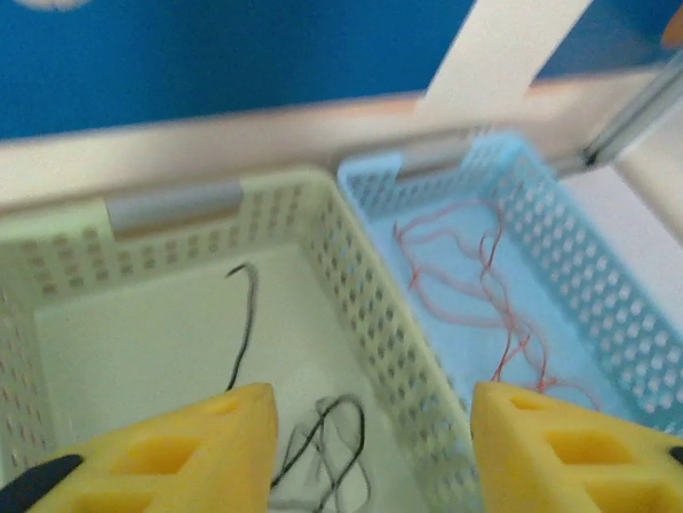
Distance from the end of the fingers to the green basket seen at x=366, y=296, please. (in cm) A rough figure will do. 22 cm in a straight line.
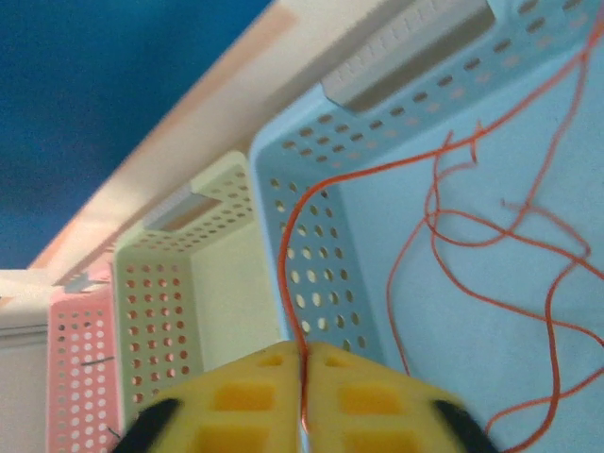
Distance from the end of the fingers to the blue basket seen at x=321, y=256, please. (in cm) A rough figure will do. 15 cm in a straight line.
